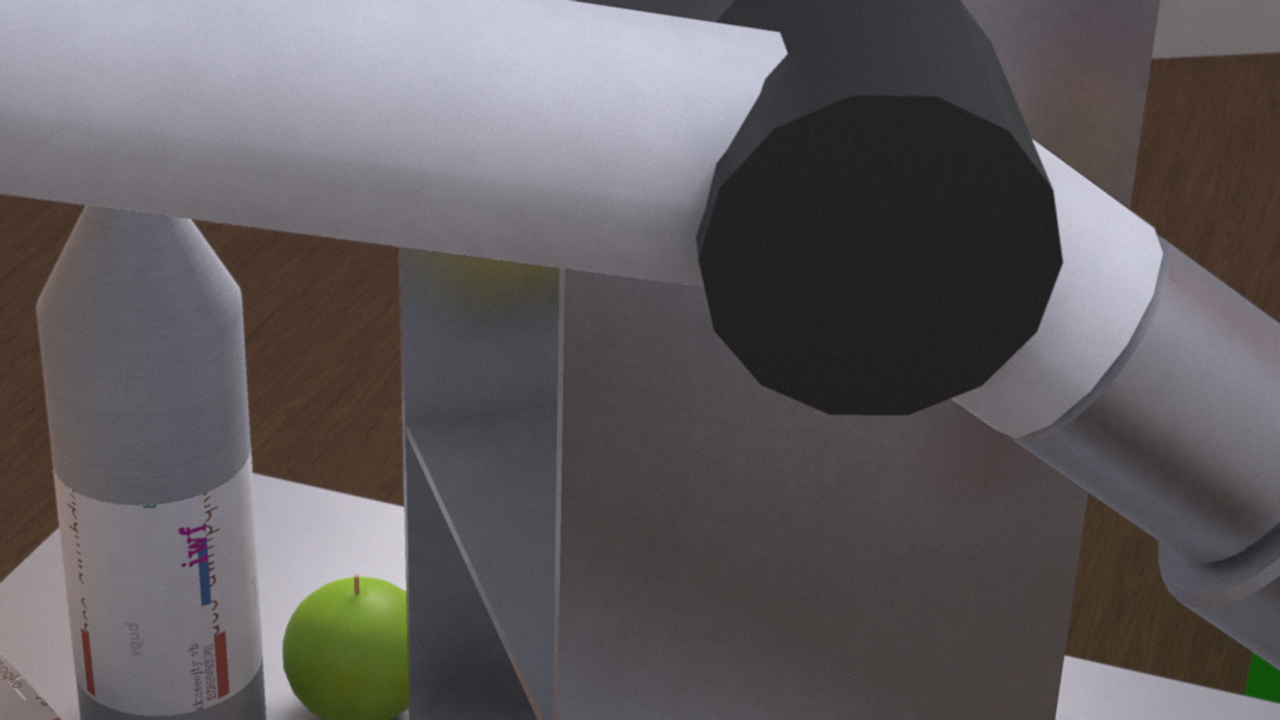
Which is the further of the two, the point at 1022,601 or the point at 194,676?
the point at 194,676

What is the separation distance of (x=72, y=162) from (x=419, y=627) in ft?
1.709

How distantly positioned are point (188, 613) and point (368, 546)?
8.98 inches

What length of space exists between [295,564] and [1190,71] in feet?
9.818

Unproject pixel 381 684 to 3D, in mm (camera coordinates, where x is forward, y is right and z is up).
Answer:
(1110, -122, -153)

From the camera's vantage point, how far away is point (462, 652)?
3.418 ft

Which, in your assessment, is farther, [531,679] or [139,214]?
[139,214]

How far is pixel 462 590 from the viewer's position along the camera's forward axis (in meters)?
1.026

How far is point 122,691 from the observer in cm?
108.0

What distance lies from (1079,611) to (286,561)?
1.488 m

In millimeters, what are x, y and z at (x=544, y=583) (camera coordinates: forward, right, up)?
(878, -36, -83)

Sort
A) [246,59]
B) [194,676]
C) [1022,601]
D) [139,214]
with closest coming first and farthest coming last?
1. [246,59]
2. [1022,601]
3. [139,214]
4. [194,676]

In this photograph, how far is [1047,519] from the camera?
2.662 ft

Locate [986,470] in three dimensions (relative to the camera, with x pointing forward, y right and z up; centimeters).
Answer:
(79.2, 11.7, -3.7)

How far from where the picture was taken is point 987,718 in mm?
848

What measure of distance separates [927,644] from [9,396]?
227.6 centimetres

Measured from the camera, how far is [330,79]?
0.533 meters

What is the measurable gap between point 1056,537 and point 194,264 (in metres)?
0.398

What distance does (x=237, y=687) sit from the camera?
110.0cm

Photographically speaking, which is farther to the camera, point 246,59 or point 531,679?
point 531,679

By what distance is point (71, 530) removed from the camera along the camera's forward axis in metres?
1.051

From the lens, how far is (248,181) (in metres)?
0.540

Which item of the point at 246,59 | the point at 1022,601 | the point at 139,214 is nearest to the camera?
the point at 246,59
